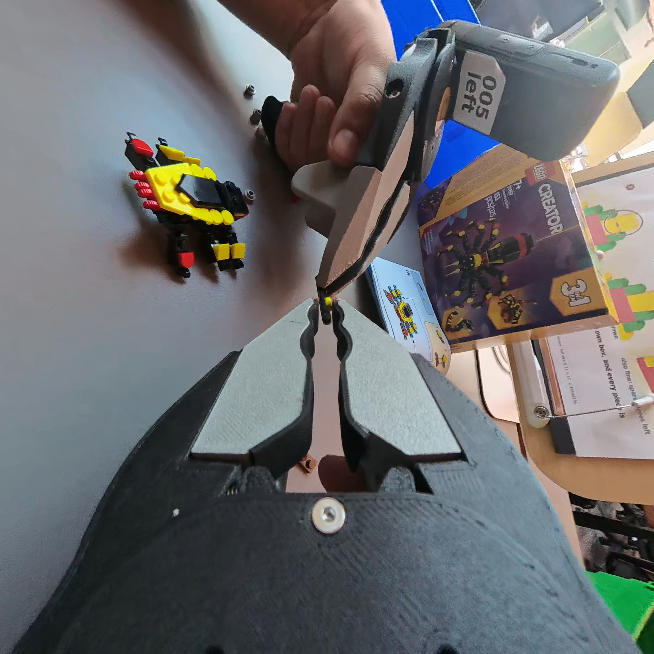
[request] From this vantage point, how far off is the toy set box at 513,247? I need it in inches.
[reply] 10.1 in
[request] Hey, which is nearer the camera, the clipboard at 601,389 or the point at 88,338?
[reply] the point at 88,338
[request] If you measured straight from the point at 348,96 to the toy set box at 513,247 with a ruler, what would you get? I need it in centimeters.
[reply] 20.1 cm
